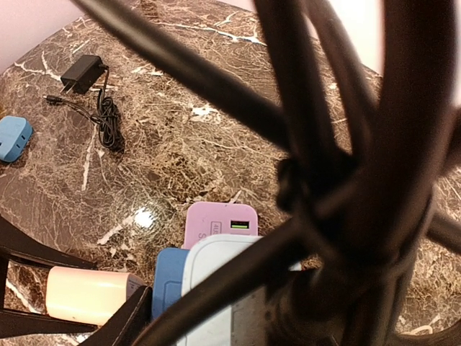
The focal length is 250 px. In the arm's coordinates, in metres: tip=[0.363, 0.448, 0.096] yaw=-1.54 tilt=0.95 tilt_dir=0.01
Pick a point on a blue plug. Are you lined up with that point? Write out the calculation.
Blue plug: pixel (16, 130)
Where the gripper would land if lowered straight down: (224, 299)
Error right in the picture ~ -0.243 m
Error up in the picture ~ 0.151 m
Picture right, in the arm's axes = (cos(yaw), sin(yaw)) = (cos(-1.54), sin(-1.54)) = (0.031, -1.000)
Picture up, in the arm's axes = (-sin(yaw), cos(yaw)) = (1.000, 0.031)
Move = error right * picture right + error up * picture up = -0.243 * (0.031, -1.000) + 0.151 * (1.000, 0.031) = (0.143, 0.248) m
Target = tip + move = (0.363, 0.448) + (0.143, 0.248) = (0.506, 0.696) m
Distance to move = sqrt(0.143**2 + 0.248**2) = 0.286 m
Lined up (within 0.02 m)? 0.286 >= 0.02, so no
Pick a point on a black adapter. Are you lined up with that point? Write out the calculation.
Black adapter: pixel (79, 78)
Where the gripper would land if lowered straight down: (224, 299)
Error right in the picture ~ -0.171 m
Error up in the picture ~ 0.218 m
Picture right, in the arm's axes = (cos(yaw), sin(yaw)) = (cos(-1.54), sin(-1.54)) = (0.031, -1.000)
Picture up, in the arm's axes = (-sin(yaw), cos(yaw)) = (1.000, 0.031)
Move = error right * picture right + error up * picture up = -0.171 * (0.031, -1.000) + 0.218 * (1.000, 0.031) = (0.213, 0.178) m
Target = tip + move = (0.363, 0.448) + (0.213, 0.178) = (0.576, 0.626) m
Distance to move = sqrt(0.213**2 + 0.178**2) = 0.278 m
Lined up (within 0.02 m)? 0.278 >= 0.02, so no
